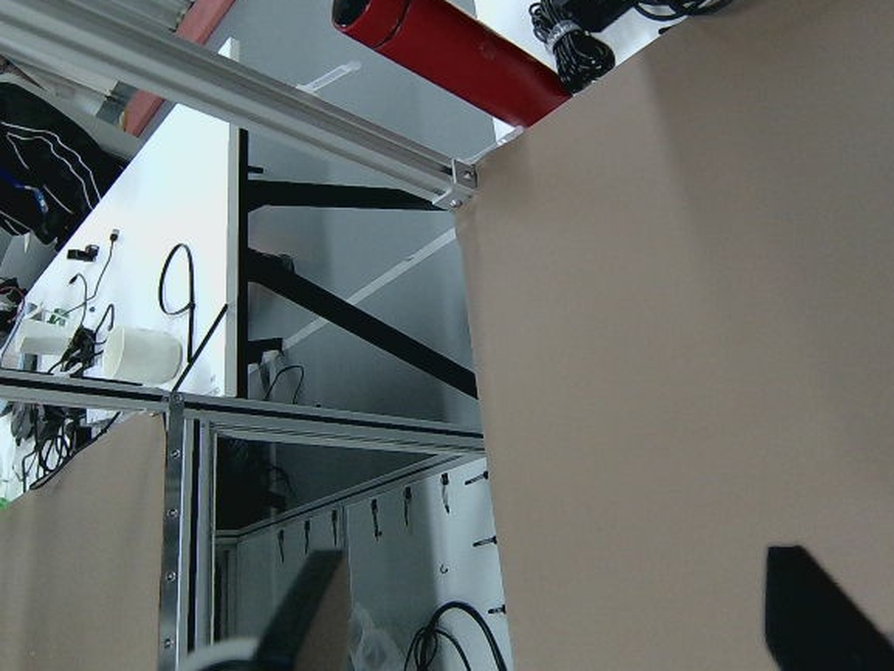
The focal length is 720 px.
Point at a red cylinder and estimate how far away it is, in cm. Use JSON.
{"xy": [450, 37], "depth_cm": 61.0}
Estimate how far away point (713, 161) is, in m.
0.514
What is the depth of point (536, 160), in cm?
66.4
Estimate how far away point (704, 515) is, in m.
0.482
